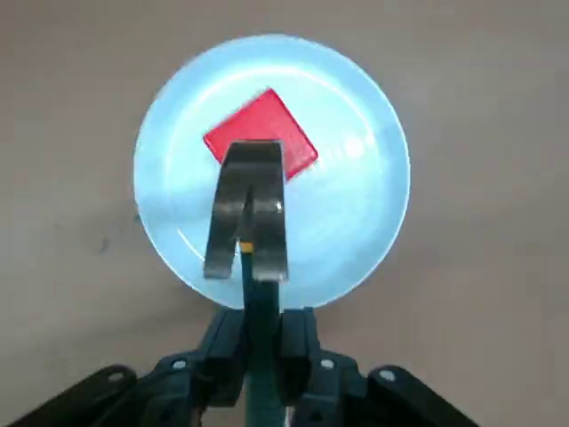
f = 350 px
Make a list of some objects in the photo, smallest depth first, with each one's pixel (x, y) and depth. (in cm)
- red square block: [266, 116]; 21.2 cm
- light blue plate: [345, 212]; 25.0 cm

